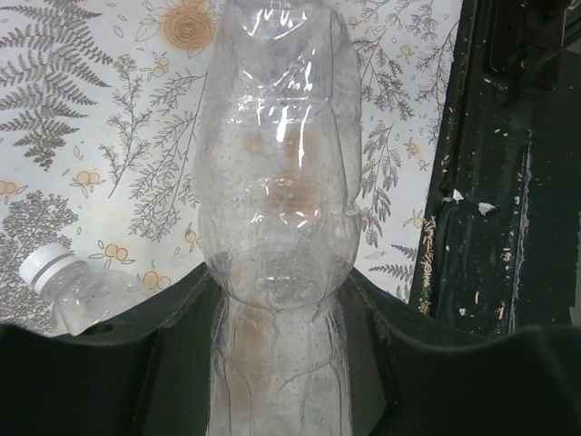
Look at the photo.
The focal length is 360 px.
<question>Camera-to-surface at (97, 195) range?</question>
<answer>269 mm</answer>
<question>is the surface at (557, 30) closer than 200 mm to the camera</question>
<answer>no</answer>
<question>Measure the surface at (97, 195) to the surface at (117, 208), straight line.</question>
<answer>18 mm</answer>
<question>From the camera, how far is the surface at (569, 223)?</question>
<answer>309 mm</answer>
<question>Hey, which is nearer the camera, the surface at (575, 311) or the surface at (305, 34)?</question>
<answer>the surface at (305, 34)</answer>
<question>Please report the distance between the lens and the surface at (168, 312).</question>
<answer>87 mm</answer>
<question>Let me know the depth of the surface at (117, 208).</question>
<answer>269 mm</answer>
